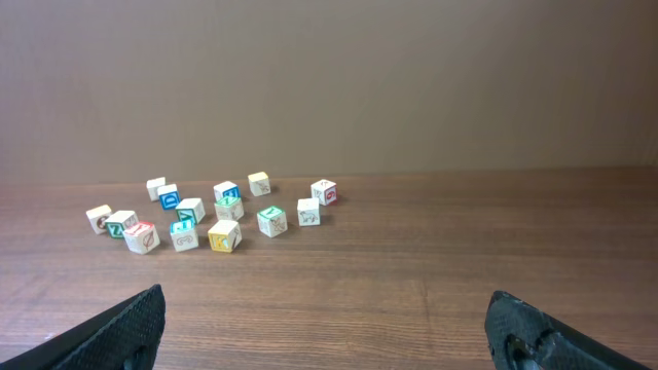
Looking at the image, how far left or right of the fingertips is the pale letter cube at (272, 222), in centimetres? Tell me briefly. Just about 7.6 cm left.
In the direction the gripper is pointing, how far off is the pale letter cube at (272, 222), in centimetres? Tell me briefly. 32.8 cm more.
